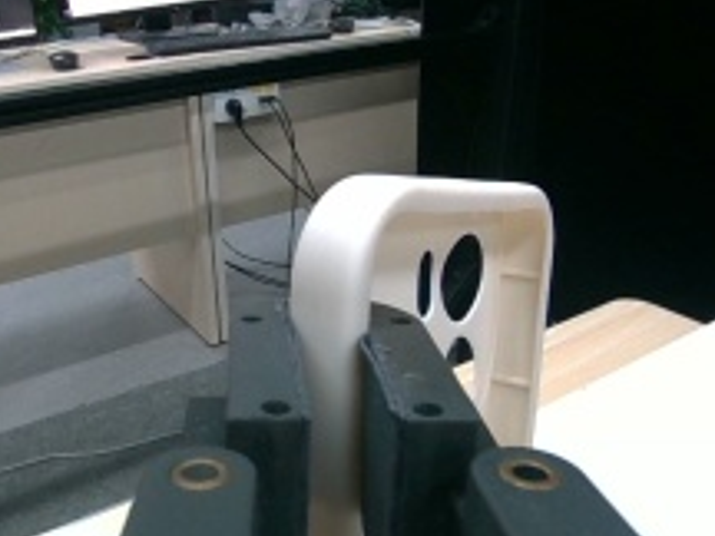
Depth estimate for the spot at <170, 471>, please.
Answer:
Roughly 69 mm from the viewpoint.
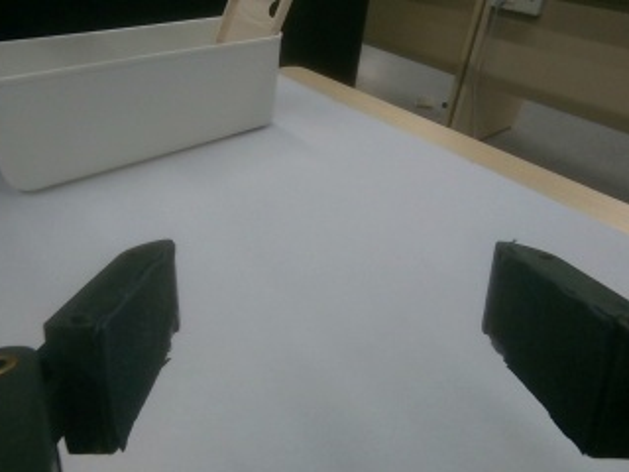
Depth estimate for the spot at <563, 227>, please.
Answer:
Roughly 356 mm from the viewpoint.
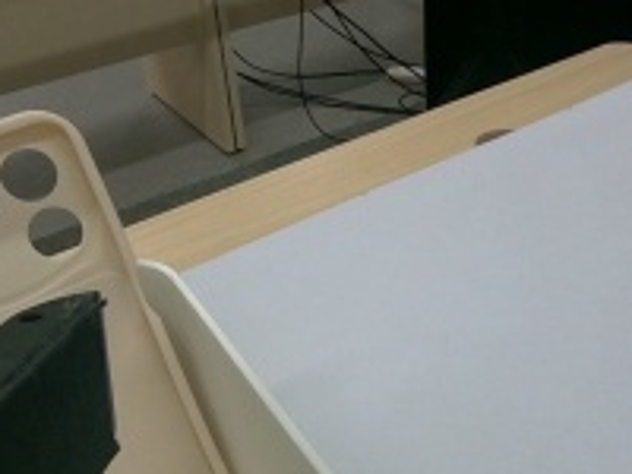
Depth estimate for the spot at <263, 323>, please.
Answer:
Roughly 359 mm from the viewpoint.
